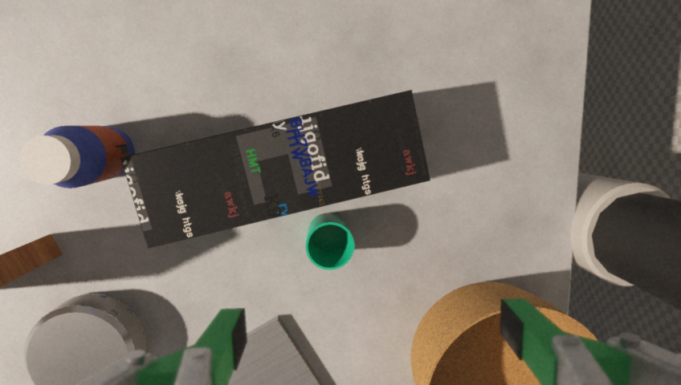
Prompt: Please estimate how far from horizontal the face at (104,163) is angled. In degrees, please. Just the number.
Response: 90

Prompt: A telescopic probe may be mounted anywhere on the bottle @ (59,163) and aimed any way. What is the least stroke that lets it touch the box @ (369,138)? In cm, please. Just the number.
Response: 1.4

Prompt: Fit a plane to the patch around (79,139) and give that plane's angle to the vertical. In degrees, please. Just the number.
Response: 23

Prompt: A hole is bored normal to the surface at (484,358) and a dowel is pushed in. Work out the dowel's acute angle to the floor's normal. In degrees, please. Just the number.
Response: 0

